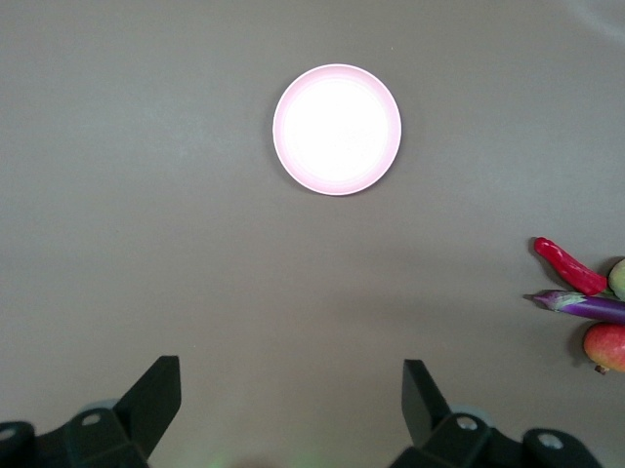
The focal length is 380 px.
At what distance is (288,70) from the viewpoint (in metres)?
0.598

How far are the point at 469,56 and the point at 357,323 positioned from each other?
47.3cm

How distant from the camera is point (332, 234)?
63.1 centimetres

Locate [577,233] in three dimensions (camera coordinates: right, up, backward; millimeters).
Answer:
(446, 8, -638)

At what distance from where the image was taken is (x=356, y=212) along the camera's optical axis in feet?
2.057

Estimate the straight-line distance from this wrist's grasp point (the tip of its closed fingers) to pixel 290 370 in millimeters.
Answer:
524

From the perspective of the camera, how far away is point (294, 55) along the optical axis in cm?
59.6

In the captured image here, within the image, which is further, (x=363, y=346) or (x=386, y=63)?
(x=363, y=346)

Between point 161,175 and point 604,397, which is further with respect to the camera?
point 604,397

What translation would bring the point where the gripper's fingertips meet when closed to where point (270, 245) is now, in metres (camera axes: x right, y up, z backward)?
(-0.065, 0.051, -0.468)

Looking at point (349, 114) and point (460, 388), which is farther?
point (460, 388)

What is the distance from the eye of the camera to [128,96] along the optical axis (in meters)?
0.599

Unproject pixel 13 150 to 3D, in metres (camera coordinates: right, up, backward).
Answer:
(-0.488, 0.142, -0.606)

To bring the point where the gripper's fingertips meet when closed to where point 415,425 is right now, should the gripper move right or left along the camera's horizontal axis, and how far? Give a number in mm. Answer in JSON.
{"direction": "right", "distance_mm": 45}

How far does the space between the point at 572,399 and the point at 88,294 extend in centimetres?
87.0

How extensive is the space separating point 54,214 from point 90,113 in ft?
0.578

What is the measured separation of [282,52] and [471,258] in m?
0.459

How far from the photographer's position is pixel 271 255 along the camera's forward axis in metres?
0.634

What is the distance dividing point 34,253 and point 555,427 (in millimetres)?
957

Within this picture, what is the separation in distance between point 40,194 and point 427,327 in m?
0.684

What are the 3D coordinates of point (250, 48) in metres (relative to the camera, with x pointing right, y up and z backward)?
(-0.103, 0.300, -0.594)

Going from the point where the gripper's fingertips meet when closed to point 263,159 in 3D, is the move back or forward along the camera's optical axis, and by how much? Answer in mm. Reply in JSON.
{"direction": "forward", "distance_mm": 450}

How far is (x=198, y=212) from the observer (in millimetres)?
624

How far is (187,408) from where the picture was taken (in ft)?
2.183

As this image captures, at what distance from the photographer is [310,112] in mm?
600
